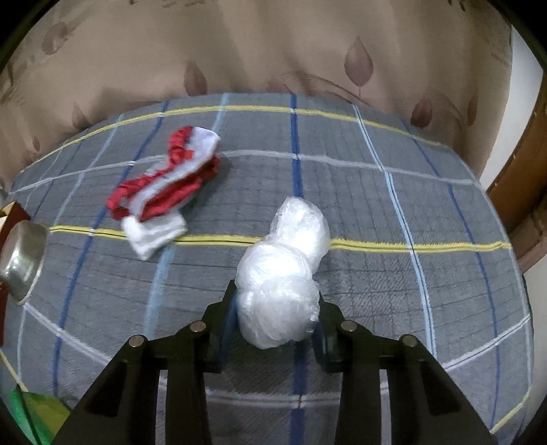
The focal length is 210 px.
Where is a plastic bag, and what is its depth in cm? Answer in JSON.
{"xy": [278, 294], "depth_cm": 8.7}
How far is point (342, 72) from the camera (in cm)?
25.3
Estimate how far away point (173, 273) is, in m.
0.140
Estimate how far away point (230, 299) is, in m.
0.095
